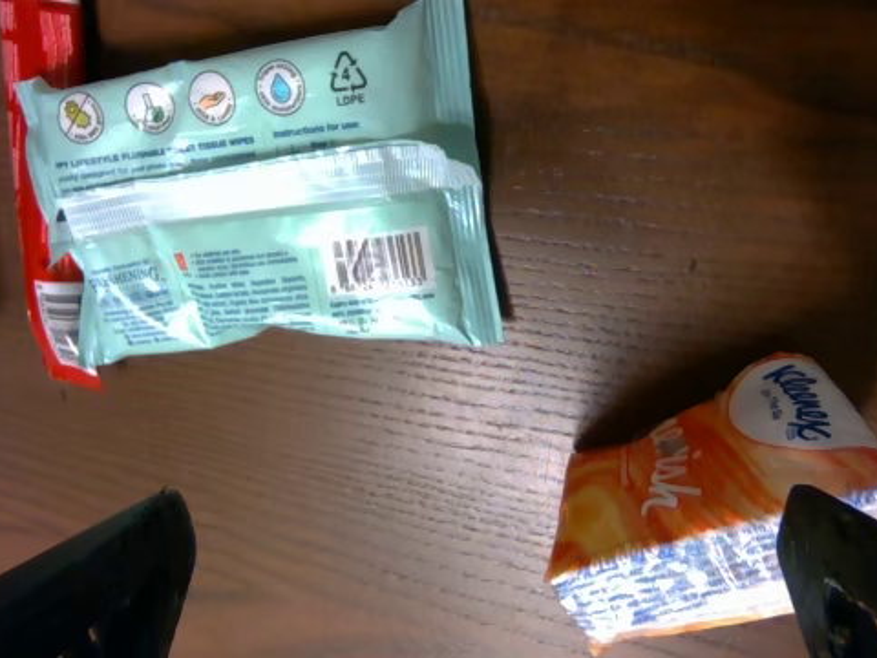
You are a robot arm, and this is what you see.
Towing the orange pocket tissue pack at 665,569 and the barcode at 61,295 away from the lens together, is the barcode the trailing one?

No

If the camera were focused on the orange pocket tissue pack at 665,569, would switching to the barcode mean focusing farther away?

Yes

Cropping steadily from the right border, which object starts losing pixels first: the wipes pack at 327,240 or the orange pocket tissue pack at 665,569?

The orange pocket tissue pack

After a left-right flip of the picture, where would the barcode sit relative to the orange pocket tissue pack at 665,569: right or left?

Right

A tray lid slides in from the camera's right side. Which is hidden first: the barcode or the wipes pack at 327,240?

The wipes pack

